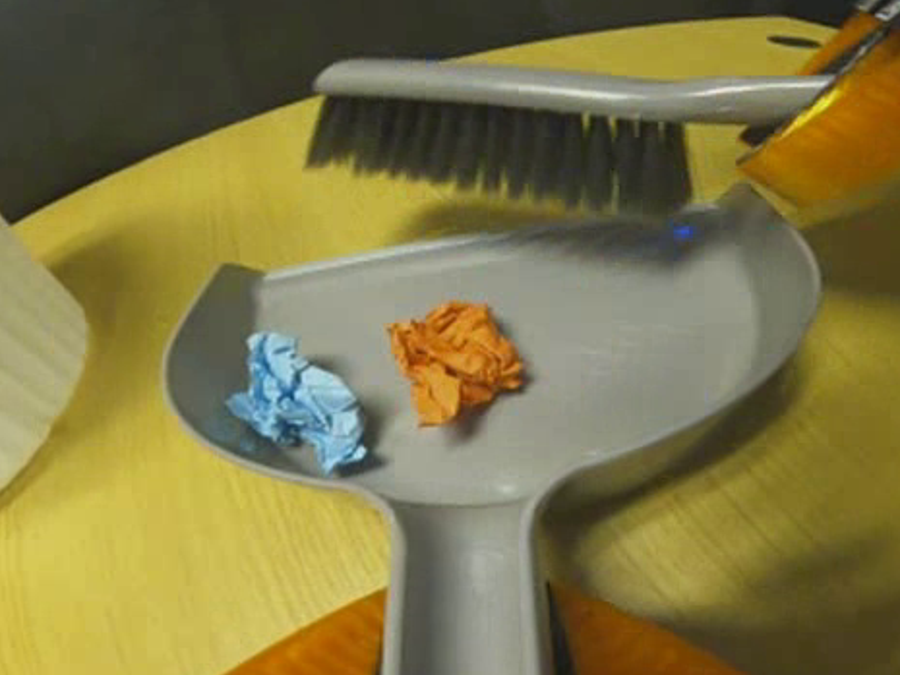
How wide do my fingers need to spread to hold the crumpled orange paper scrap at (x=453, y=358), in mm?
approx. 37mm
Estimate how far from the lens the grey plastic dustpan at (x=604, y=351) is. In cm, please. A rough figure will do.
approx. 21cm
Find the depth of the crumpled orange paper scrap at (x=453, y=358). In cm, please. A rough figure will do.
approx. 20cm
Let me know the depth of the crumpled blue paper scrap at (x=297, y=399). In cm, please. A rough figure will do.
approx. 20cm
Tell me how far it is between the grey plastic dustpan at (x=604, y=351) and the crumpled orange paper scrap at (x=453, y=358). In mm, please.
approx. 52mm
